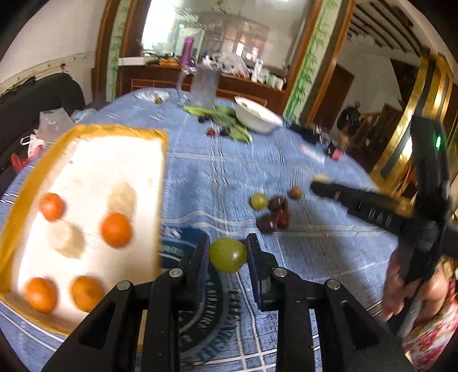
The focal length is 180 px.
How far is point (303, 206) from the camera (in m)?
0.284
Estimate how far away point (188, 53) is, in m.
0.861
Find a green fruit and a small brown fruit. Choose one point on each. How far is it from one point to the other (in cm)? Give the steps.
Green fruit: pixel (228, 255), depth: about 12.2 cm
Small brown fruit: pixel (295, 192), depth: about 28.3 cm
Gap in the image plane: about 12.3 cm
Depth gap = 28.3 - 12.2 = 16.1 cm
Distance = sqrt(gap in the image plane^2 + depth gap^2) = sqrt(12.3^2 + 16.1^2) = 20.3 cm
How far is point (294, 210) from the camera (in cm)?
27.1
